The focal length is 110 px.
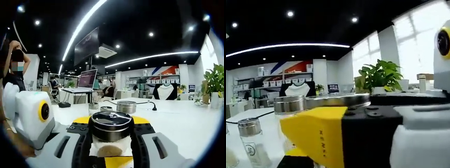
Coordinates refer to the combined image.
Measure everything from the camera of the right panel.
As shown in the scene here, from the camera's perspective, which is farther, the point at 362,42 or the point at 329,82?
the point at 329,82

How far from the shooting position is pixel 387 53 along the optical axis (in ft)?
8.801

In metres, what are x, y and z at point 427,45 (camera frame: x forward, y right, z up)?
(1.573, 1.805, 0.868)

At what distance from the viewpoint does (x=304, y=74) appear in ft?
16.850

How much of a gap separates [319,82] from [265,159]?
5.211 meters

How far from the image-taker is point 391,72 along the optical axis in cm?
76.0

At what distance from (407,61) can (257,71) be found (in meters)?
6.017

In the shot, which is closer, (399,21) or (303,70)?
(399,21)

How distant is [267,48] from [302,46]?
159.6cm

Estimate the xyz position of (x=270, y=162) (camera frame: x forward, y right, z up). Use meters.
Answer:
(0.136, -0.131, -0.141)

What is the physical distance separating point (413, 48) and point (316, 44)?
3.130 m

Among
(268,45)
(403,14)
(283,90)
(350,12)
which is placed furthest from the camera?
(268,45)

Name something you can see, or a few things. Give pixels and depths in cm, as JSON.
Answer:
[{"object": "potted plant", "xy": [381, 75], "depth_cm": 80.6}, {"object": "wider jar", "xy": [288, 105], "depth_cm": 14.4}]

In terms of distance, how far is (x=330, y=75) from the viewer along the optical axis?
5.679 meters

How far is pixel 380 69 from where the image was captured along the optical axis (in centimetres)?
87.8

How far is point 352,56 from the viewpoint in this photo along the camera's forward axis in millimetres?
4540

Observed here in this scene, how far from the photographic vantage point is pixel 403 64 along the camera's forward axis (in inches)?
88.27

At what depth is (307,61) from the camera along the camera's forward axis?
539.1 cm
